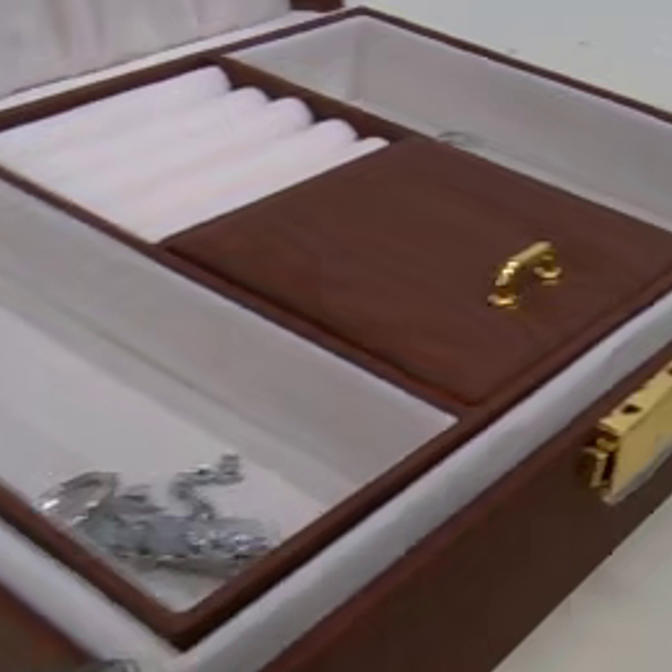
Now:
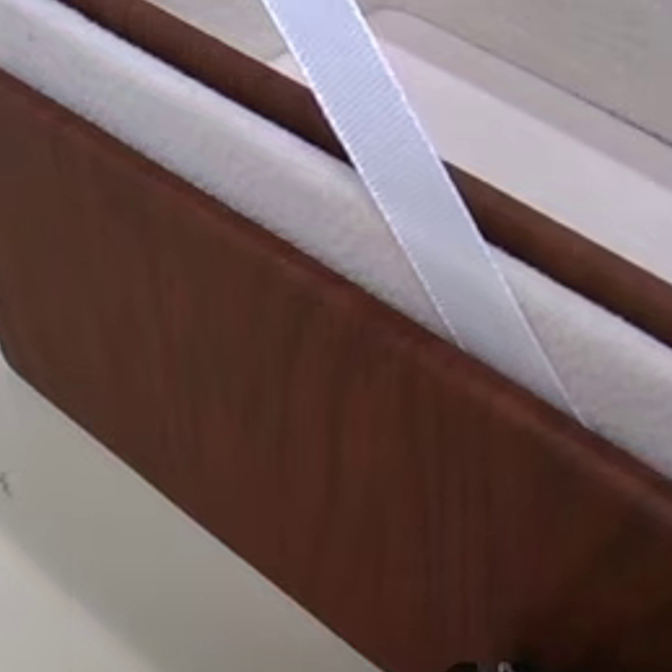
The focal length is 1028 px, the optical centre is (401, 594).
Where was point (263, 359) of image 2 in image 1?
out of view
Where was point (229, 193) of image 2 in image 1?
out of view
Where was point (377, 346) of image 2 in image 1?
out of view
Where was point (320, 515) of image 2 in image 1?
out of view
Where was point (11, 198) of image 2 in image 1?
out of view
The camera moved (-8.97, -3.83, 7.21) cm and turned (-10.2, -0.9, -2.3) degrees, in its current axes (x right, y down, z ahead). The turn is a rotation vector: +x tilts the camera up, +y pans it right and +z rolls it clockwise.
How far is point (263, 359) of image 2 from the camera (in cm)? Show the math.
In image 1: out of view, so can't triangulate
Depth ≈ 9.4 cm
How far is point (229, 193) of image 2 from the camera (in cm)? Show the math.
In image 1: out of view, so can't triangulate
Depth ≈ 8.7 cm
